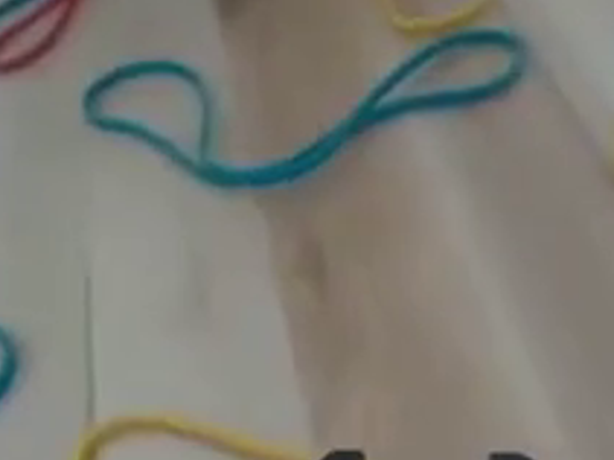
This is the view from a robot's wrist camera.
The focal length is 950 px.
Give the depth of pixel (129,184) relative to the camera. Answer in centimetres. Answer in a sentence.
The camera is separated from pixel (129,184) by 25.1 cm.
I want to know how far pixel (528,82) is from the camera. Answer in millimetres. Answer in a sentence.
Measured from the camera, pixel (528,82) is 238 mm away.
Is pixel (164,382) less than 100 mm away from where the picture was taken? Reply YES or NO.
NO
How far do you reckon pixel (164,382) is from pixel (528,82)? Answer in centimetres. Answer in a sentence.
A straight line from pixel (164,382) to pixel (528,82) would be 11.6 cm long.
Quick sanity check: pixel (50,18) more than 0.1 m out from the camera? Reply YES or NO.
YES
